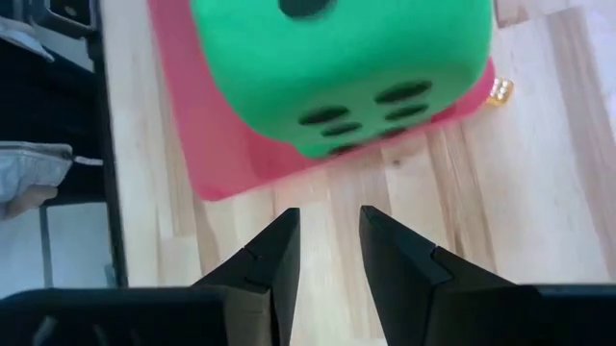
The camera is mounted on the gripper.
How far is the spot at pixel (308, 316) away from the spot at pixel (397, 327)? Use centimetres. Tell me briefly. They're about 18.9 cm apart.
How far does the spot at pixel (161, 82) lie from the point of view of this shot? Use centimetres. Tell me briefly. I'd say 31.0 cm.
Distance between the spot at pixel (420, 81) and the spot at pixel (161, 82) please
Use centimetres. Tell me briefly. About 29.0 cm.
